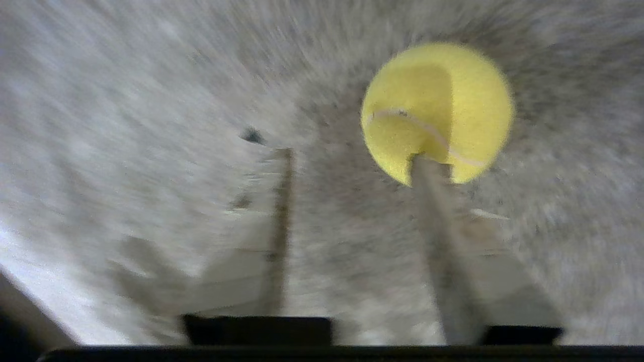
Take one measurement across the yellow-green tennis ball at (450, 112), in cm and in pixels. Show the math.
Physical size ≈ 6.5 cm
Edge pixels: (361, 117), (513, 110)
Apparent size = √((513 − 361)² + (117 − 110)²) = 152 px
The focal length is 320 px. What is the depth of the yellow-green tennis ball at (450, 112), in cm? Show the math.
Distance = focal length × physical size / apparent size = 320 × 6.5 / 152 = 13.7 cm
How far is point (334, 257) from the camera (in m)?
0.27
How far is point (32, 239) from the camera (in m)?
0.49
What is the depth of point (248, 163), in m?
0.26
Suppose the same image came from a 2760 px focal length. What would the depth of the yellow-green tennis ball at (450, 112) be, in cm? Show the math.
Distance = focal length × physical size / apparent size = 2760 × 6.5 / 152 = 118.0 cm
